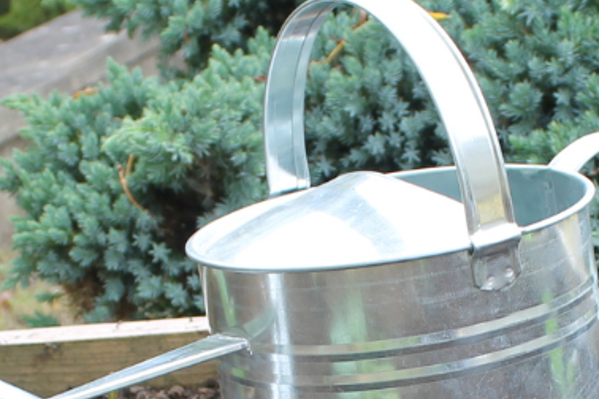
> Work out how far the galvanized watering can near (349, 382) is from the camera's viewpoint. [centimetres]
around 93.5 centimeters
> How far apart are the rim of watering can near (236, 224) and the galvanized watering can near (349, 382) in real space, point to point? [centimetres]
around 11.0 centimeters
> how far is the spot at pixel (347, 319) from the spot at pixel (282, 311) in real life
[centimetres]
around 3.1 centimeters
> The spot at pixel (471, 296) is how far from the spot at pixel (425, 360)? [centimetres]
around 3.3 centimeters
> What is the distance between the camera and the rim of watering can near (236, 224)? [centimetres]
around 99.7 centimeters
> At what distance from the camera does the spot at pixel (347, 319) appear? [centimetres]
around 92.0 centimeters
> Is the spot at pixel (282, 311) in excess of 63 centimeters from the lens? Yes or no?
yes
